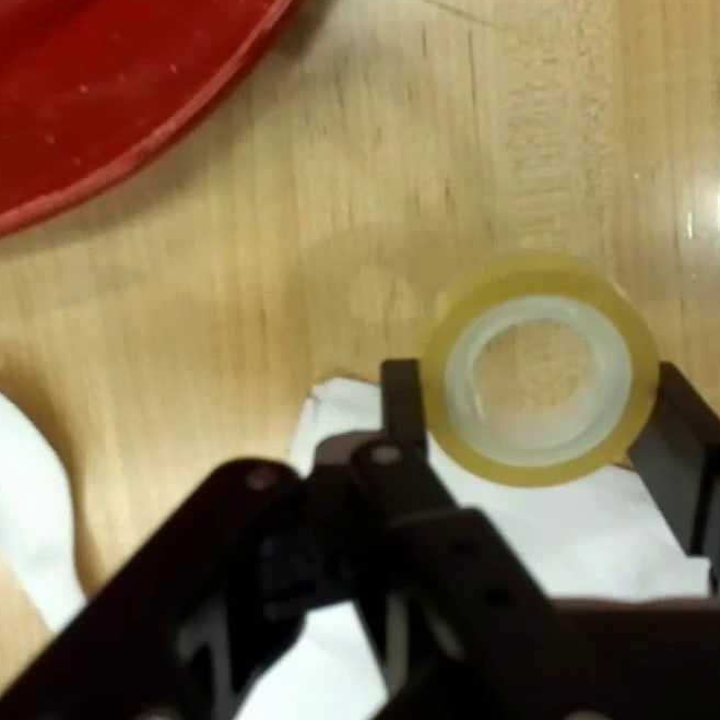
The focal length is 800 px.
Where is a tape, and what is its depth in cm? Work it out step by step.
Location: (523, 290)
Endpoints: (421, 369), (658, 369)
Apparent size = 658 - 421 = 237 px
True size ≈ 4.7 cm
Distance = focal length × true size / apparent size = 800 × 4.7 / 237 = 15.9 cm
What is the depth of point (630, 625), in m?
0.09
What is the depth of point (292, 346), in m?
0.21
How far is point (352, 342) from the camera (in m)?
0.21
